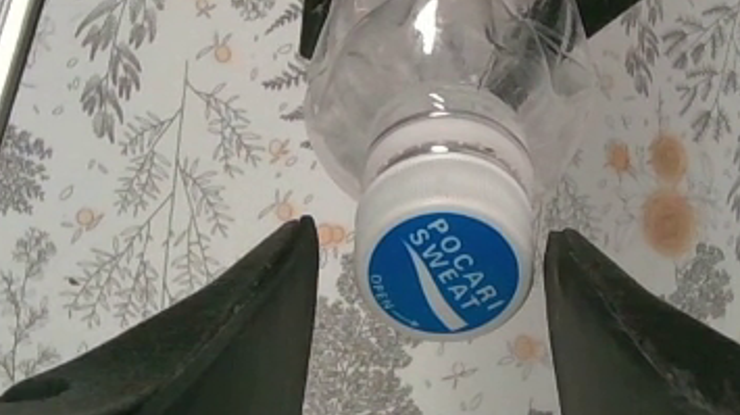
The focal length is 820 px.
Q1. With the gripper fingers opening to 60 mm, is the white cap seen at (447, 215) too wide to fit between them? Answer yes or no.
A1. no

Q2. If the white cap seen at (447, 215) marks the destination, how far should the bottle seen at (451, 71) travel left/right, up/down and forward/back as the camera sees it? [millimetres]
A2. left 1 mm / down 25 mm / back 30 mm

